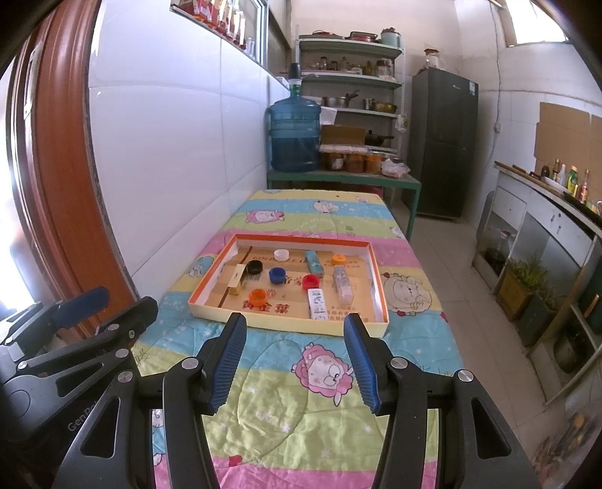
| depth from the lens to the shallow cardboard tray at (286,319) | 30.7 cm |
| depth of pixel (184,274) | 43.5 cm |
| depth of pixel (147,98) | 25.8 cm |
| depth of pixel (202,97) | 42.8 cm |
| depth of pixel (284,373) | 26.6 cm |
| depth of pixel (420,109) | 155.1 cm |
